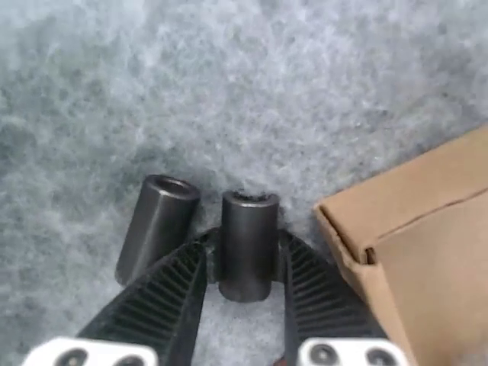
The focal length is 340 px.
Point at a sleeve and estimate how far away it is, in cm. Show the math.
Pixel: (248, 224)
Edges: (244, 302), (250, 195)
Size in pixels = sqrt((250 - 244)^2 + (302 - 195)^2) = 107 px
Real size: about 3.8 cm
Distance = focal length * real size / size in pixels = 340 * 3.8 / 107 = 12.1 cm
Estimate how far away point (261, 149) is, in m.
0.11
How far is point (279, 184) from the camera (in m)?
0.11
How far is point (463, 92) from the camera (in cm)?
11.1
